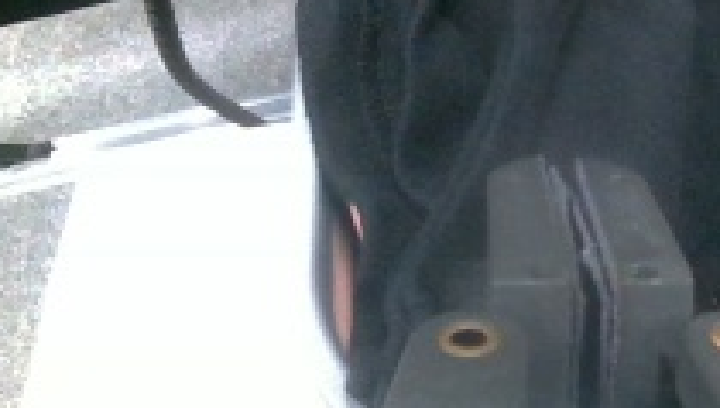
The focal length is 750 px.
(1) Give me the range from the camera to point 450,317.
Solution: around 7.6 centimeters
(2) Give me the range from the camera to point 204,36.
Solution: around 137.9 centimeters
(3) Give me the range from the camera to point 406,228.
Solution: around 13.2 centimeters
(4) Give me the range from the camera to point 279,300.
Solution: around 20.5 centimeters
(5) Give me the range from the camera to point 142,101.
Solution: around 131.8 centimeters
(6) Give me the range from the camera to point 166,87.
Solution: around 132.5 centimeters
